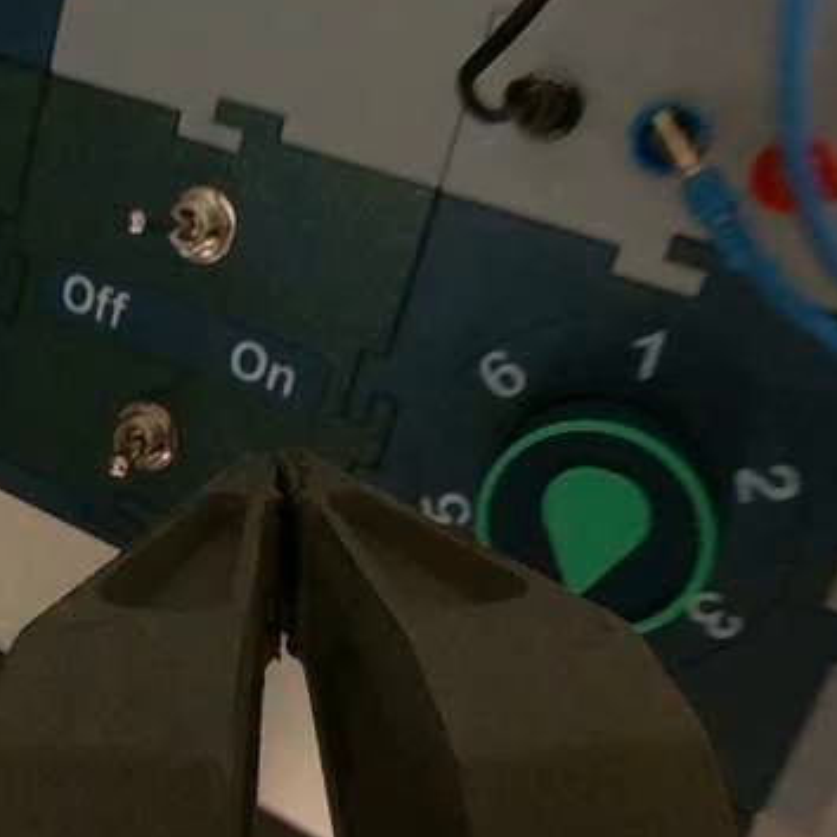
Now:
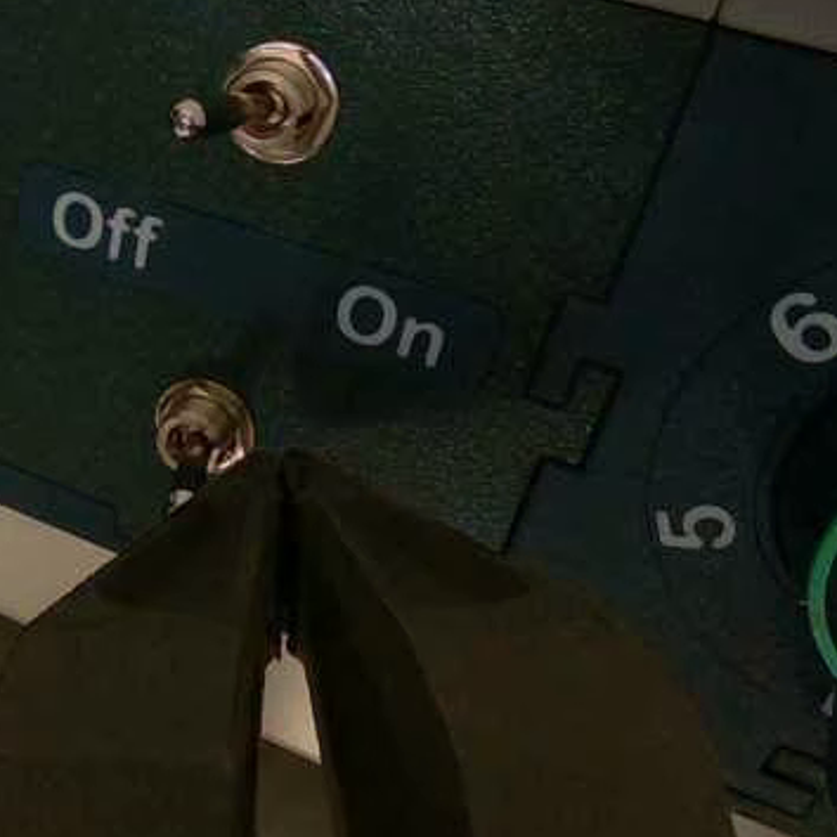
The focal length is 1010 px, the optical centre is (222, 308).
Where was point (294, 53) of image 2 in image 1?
[210, 194]
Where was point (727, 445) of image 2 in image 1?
[461, 452]
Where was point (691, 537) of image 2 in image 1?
[444, 516]
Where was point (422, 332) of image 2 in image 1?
[281, 373]
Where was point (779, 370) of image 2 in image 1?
[488, 401]
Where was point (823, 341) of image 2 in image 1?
[511, 383]
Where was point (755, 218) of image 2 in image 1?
[467, 305]
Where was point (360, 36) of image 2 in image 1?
[247, 187]
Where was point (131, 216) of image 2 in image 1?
[111, 292]
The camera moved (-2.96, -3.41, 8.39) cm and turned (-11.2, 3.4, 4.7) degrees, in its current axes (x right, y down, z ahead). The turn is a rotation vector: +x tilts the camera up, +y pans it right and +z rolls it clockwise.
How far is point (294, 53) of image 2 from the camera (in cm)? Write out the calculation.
Match in image 1: (210, 194)
Lens distortion: small
With the camera's turn undone = (210, 194) rotated by (11.2, -3.4, -4.7) degrees = (130, -10)
Parallax in x = 130 − 294 = -164 px
Pixels from centre = 130 − 222 = -92 px
Depth = (focal length × move right − pixels from centre × move ahead) ÷ parallax = (1010 × (-2.96) − (-92) × 8.39) ÷ (-164) = (-2989.6 − (-771.88)) ÷ (-164) = -2217.72 ÷ (-164) = 13.5 cm
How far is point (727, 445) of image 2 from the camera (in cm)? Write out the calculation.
Match in image 1: (461, 452)
Lens distortion: small
With the camera's turn undone = (461, 452) rotated by (11.2, -3.4, -4.7) degrees = (400, 236)
Parallax in x = 400 − 727 = -327 px
Pixels from centre = 400 − 222 = 178 px
Depth = (focal length × move right − pixels from centre × move ahead) ÷ parallax = (1010 × (-2.96) − 178 × 8.39) ÷ (-327) = (-2989.6 − 1493.42) ÷ (-327) = -4483.02 ÷ (-327) = 13.7 cm
